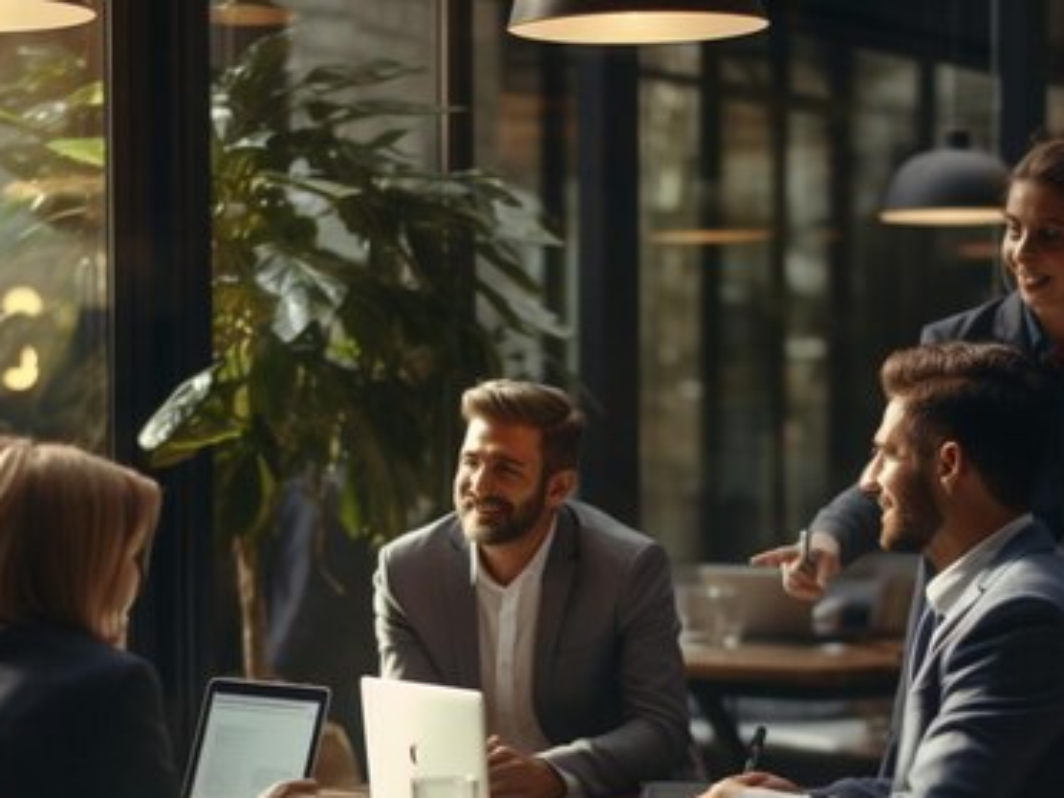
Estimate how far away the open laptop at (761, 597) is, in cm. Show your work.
Endpoints: (696, 570), (811, 635)
True span ≈ 34.3 cm
Span in pixels = sqrt((811 - 696)^2 + (635 - 570)^2) = 132 px
Focal length ≈ 2800 px
Depth = focal length * true span / span in pixels = 2800 * 34.3 / 132 = 727.6 cm
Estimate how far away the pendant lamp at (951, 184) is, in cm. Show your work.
Endpoints: (887, 184), (1008, 184)
True span ≈ 34.8 cm
Span in pixels = 1008 - 887 = 121 px
Depth = focal length * true span / span in pixels = 2800 * 34.8 / 121 = 805.3 cm
